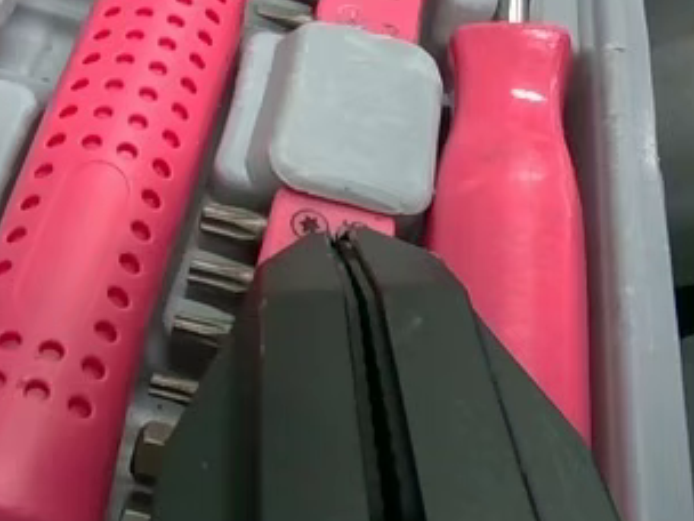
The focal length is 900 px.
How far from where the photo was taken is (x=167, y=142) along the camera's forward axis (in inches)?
4.51

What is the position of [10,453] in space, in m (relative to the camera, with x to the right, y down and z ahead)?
(-0.033, 0.019, 0.087)

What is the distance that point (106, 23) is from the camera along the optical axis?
119mm

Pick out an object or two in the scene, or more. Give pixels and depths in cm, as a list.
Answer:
- screwdriver (512, 183): 12.1 cm

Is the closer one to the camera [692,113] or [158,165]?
[158,165]

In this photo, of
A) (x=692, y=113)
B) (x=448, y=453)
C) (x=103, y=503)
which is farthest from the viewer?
(x=692, y=113)

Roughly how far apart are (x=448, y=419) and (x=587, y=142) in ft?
0.262

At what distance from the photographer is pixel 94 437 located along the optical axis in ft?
0.307

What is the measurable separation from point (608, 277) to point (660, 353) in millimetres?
12

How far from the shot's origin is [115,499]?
0.318 feet

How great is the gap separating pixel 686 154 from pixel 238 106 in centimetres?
21.3

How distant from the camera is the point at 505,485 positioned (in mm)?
63

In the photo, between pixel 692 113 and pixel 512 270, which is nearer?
pixel 512 270

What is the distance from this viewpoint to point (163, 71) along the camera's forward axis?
0.386 ft

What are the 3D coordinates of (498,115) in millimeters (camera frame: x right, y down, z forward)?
(21, -21, 129)

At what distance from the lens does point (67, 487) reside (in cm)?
8.9

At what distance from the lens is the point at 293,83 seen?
0.123 meters
